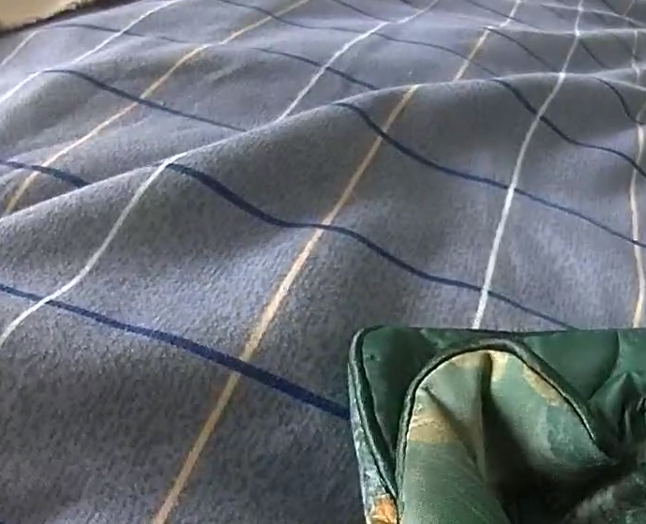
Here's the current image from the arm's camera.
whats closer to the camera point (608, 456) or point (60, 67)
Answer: point (608, 456)
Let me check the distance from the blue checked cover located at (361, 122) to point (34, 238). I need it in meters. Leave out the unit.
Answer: 0.104
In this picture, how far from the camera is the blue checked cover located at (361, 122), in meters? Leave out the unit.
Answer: 0.184
